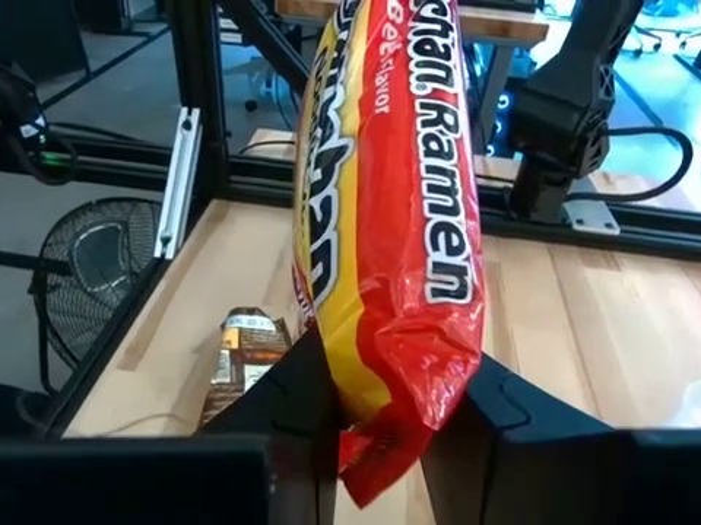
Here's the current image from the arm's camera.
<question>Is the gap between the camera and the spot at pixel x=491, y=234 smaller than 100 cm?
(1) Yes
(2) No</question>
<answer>(1)</answer>
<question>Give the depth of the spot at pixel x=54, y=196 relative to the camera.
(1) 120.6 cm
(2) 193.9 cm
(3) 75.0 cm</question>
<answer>(2)</answer>
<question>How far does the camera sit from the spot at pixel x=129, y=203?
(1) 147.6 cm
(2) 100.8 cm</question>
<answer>(2)</answer>
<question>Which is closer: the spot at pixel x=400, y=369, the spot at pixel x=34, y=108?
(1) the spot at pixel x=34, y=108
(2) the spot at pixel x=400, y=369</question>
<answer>(2)</answer>
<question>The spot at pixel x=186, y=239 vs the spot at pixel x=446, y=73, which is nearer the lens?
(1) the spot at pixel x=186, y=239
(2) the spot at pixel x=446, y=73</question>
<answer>(2)</answer>
